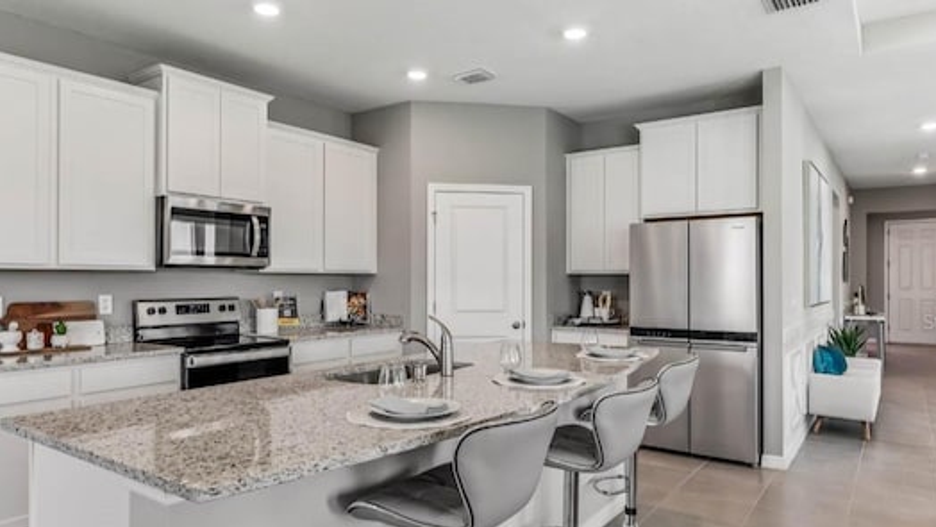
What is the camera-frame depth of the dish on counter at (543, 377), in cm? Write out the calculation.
Opposite edges: (507, 376), (571, 376)
Real size across the view ≈ 24.4 cm
Size in the image = 571 − 507 = 64 px
Focal length ≈ 650 px
Depth = focal length × real size ÷ size in the image = 650 × 24.4 ÷ 64 = 247.8 cm
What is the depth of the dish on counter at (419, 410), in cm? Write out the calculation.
Opposite edges: (369, 407), (459, 410)
Real size across the view ≈ 25.5 cm
Size in the image = √((459 − 369)² + (410 − 407)²) = 90 px
Depth = focal length × real size ÷ size in the image = 650 × 25.5 ÷ 90 = 184.2 cm
